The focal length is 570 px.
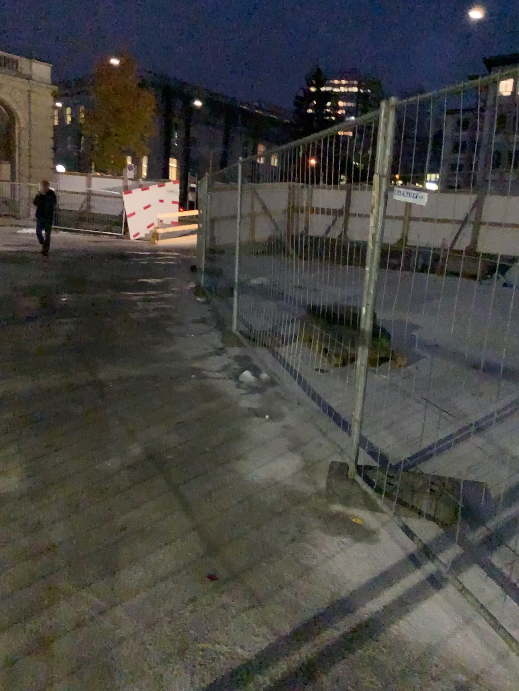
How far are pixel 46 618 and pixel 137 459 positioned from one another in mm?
1317

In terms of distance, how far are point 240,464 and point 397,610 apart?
1356 mm

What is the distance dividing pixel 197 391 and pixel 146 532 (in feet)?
6.44

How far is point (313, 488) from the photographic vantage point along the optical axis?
10.2ft

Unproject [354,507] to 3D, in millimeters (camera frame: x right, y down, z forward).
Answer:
(486, 863, 2920)

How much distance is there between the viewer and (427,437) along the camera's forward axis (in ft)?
12.6

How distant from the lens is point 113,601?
2158 mm

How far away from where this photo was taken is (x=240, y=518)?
2.78 metres

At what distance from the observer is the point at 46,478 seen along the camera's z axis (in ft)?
10.1

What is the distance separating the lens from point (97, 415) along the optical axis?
13.0 feet

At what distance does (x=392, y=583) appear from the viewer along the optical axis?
2350 mm

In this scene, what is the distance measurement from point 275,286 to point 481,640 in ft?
10.6

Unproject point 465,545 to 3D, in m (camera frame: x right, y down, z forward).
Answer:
(0.93, 0.94, 2.59)

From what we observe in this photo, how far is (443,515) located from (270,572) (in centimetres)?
95

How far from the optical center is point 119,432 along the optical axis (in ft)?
12.2

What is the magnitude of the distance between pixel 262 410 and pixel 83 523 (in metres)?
1.81

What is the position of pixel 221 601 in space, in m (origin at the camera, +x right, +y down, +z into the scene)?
(-0.14, 1.01, 2.20)

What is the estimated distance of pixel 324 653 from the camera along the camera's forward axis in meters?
1.98
